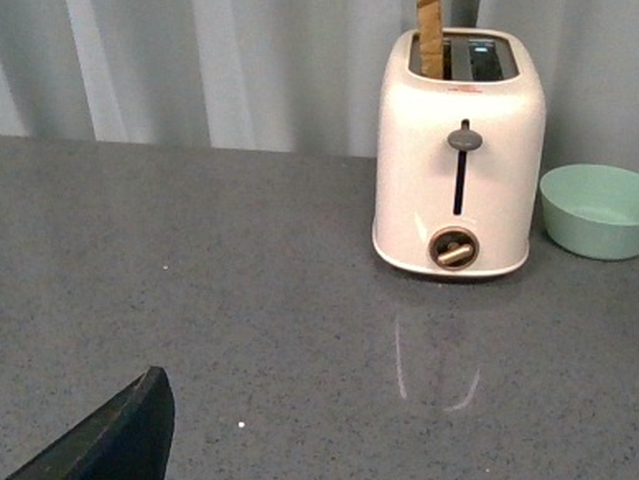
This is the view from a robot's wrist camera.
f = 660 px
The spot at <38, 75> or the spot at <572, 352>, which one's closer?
The spot at <572, 352> is closer.
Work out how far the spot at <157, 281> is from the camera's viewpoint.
The camera is 57.2 cm from the spot at <157, 281>.
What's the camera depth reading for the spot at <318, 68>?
That's 75.8 cm.
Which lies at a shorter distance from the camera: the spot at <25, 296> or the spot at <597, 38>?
That would be the spot at <25, 296>.
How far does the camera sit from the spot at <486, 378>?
45.1 cm from the camera.
